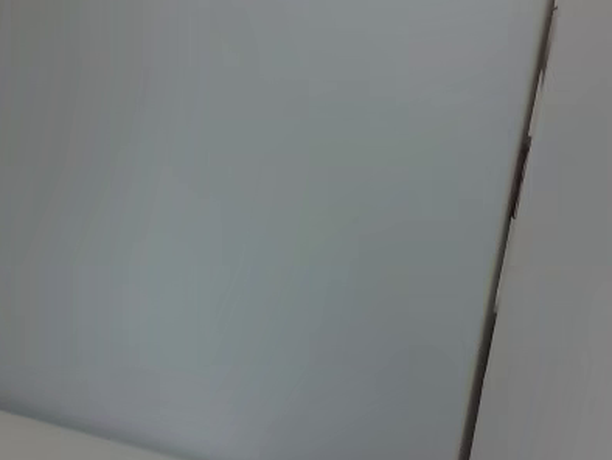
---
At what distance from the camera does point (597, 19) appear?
Around 18.4 in

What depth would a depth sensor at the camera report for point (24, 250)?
Around 23.1 in

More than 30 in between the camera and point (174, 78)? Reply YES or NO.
NO

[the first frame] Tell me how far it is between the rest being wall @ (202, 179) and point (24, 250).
Around 5.1 in

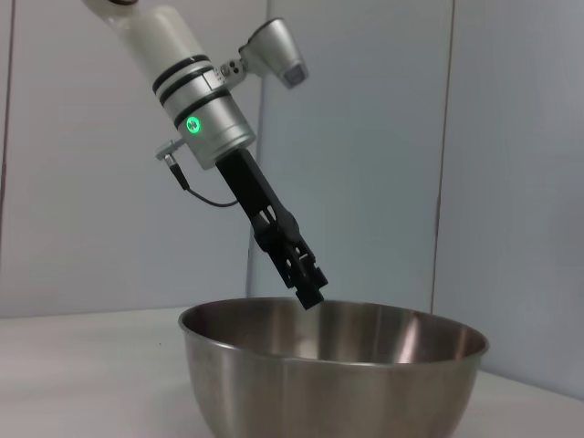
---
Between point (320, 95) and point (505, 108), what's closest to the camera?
Point (505, 108)

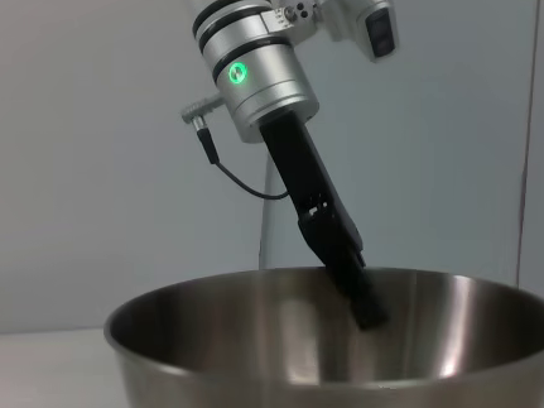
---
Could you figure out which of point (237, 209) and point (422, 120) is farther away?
Point (237, 209)

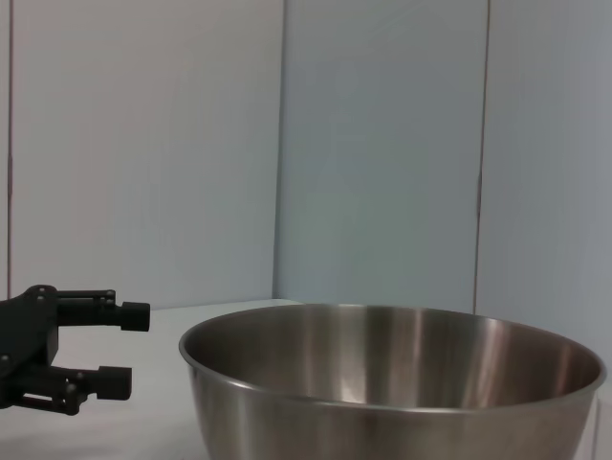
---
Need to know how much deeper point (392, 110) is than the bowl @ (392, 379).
Around 15.6 in

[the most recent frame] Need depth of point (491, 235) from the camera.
Around 27.3 in

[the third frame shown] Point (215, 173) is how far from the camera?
Around 37.9 in

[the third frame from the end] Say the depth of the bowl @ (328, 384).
Around 12.8 in

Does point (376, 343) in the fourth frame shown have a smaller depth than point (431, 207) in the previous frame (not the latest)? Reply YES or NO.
YES

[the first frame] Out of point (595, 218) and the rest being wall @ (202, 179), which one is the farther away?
The rest being wall @ (202, 179)

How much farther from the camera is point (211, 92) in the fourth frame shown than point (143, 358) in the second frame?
10.7 in

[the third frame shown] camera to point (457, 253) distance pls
Around 30.5 in

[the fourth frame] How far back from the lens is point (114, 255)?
Around 32.7 in

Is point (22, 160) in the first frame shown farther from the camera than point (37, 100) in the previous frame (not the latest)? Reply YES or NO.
NO

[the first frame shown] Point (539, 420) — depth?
Around 18.8 in

